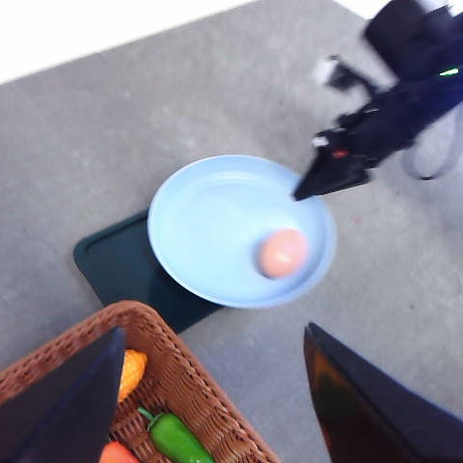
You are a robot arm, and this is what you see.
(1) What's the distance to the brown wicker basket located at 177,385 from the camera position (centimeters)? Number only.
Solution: 41
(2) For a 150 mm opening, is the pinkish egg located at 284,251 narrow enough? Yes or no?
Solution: yes
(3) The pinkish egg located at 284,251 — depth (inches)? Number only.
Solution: 20
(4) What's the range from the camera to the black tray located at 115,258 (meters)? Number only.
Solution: 0.53
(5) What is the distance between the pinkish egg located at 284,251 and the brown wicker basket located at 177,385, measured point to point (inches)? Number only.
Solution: 7
